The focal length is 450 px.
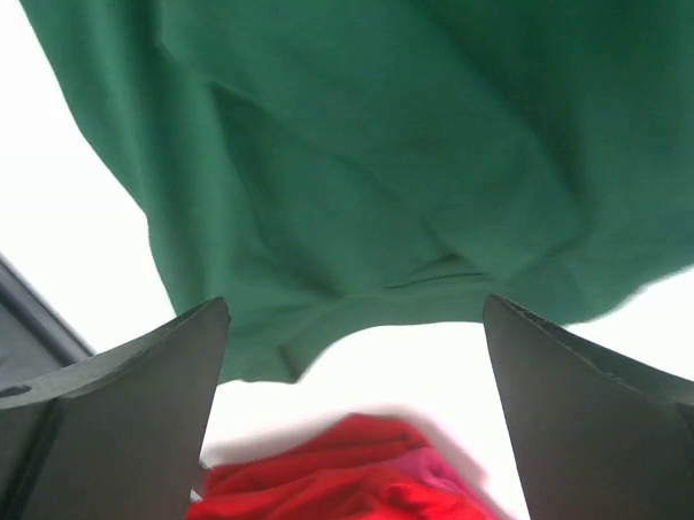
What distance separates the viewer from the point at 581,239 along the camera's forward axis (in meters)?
0.186

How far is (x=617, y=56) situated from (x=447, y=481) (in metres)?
0.233

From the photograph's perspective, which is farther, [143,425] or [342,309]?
[342,309]

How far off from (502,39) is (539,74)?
1.9 cm

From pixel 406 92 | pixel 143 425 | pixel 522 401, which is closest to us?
pixel 143 425

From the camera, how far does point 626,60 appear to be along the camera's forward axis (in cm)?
15.4

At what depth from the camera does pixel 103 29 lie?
18.1cm

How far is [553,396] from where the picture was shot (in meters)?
0.098

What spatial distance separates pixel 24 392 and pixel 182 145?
155 millimetres

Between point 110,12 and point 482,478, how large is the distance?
0.323 m

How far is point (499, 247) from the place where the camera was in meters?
0.194

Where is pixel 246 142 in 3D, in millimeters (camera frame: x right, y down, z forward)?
(-44, -52, 198)

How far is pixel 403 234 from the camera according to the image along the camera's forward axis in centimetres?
20.0

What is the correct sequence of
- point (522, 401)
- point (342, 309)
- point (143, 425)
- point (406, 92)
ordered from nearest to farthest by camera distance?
point (143, 425) → point (522, 401) → point (406, 92) → point (342, 309)

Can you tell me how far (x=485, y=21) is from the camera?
0.514 feet

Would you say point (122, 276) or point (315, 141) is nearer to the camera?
point (315, 141)

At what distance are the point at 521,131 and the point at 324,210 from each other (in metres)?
0.088

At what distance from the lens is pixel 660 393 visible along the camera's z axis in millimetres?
68

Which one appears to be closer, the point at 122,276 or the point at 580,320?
the point at 580,320

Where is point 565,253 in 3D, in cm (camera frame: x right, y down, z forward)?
(9.4, -0.3, 18.9)

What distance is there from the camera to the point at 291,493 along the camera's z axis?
0.265m

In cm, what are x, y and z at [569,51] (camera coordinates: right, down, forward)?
(7.9, -7.4, 15.7)

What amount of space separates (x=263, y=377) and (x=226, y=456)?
0.115 meters
